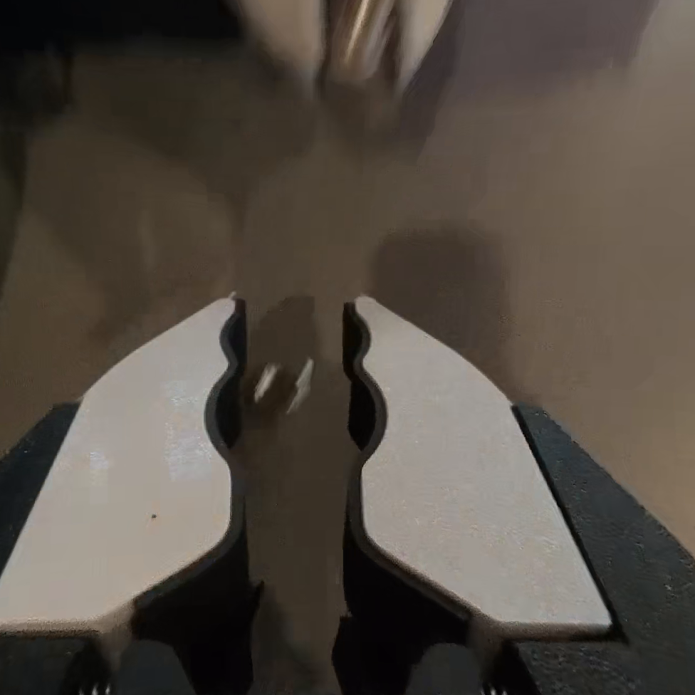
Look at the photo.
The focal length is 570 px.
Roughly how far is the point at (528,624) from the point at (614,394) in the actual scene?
Approximately 6 inches.

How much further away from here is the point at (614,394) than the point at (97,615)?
Roughly 5 inches.

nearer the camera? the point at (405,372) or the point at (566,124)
The point at (405,372) is nearer.

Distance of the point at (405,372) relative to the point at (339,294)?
Just about 4 inches.

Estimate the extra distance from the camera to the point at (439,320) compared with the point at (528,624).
5 inches farther.

